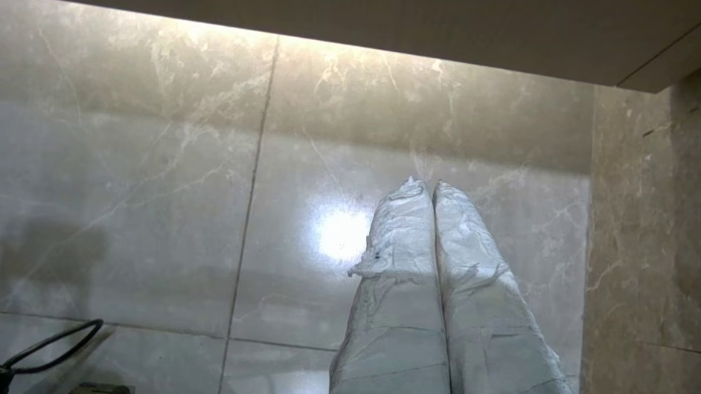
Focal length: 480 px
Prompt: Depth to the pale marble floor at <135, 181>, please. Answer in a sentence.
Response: The camera is separated from the pale marble floor at <135, 181> by 30.5 inches.

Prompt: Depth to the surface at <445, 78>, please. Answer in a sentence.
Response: The camera is separated from the surface at <445, 78> by 32.6 inches.

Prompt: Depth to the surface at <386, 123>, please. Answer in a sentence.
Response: The camera is separated from the surface at <386, 123> by 31.8 inches.

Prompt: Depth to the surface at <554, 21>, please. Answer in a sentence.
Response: The camera is separated from the surface at <554, 21> by 19.5 inches.

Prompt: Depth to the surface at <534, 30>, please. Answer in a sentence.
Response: The camera is separated from the surface at <534, 30> by 20.3 inches.

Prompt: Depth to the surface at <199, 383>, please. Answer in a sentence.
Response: The camera is separated from the surface at <199, 383> by 28.2 inches.

